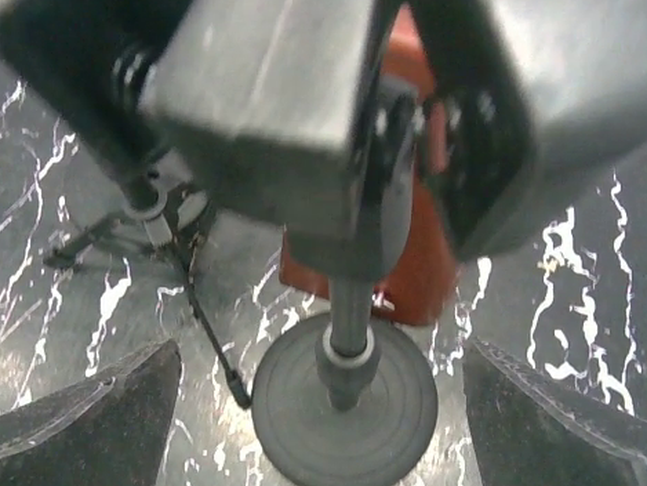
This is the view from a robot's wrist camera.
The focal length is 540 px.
Depth of the spot at pixel 141,250 from the viewer? Looking through the camera, the spot at pixel 141,250 is about 361 mm away.
If I drew a straight line from the spot at pixel 294,298 to the spot at pixel 141,250, how long would it be? From the spot at pixel 294,298 to the spot at pixel 141,250 it is 108 mm.
Compared with the spot at pixel 522,314, is the spot at pixel 530,454 farther from the camera? No.
Find the depth of the spot at pixel 342,463. In camera coordinates, the spot at pixel 342,463 has a depth of 296 mm.
is the spot at pixel 101,442 behind the spot at pixel 72,142 depth-wise No.
Camera distance of the spot at pixel 294,298? The camera sees the spot at pixel 294,298 at a depth of 348 mm.
